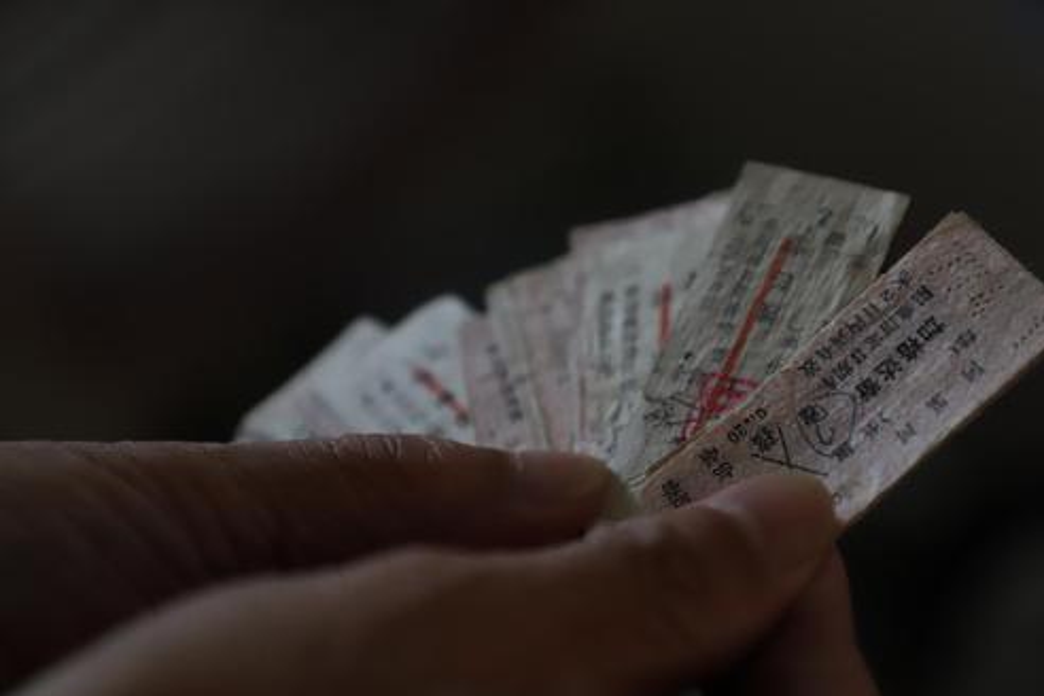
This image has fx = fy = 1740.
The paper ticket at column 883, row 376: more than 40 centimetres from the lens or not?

no

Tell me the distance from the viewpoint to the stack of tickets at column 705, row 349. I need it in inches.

Around 10.3 inches.

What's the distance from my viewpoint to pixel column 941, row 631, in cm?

About 30.5 centimetres.

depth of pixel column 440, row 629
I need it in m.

It's 0.206 metres away.

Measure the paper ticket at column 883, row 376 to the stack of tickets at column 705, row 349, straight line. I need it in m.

approx 0.032 metres

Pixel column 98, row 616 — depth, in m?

It's 0.247 metres away.

